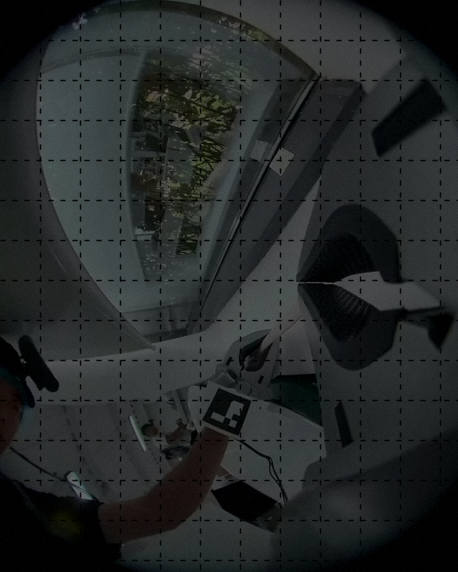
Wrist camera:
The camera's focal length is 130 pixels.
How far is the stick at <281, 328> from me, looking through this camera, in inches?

8.0

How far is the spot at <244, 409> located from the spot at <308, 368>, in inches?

6.6

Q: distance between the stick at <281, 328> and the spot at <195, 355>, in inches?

19.2

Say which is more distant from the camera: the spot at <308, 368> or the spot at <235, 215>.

spot at <235, 215>

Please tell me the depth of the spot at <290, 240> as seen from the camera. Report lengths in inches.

9.5

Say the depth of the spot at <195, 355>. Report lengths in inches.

21.8

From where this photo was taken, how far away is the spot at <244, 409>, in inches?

5.8

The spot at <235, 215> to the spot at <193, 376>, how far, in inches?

24.4

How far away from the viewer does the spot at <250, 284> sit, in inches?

14.9

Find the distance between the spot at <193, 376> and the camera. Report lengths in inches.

19.9

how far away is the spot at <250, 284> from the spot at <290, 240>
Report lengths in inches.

6.8

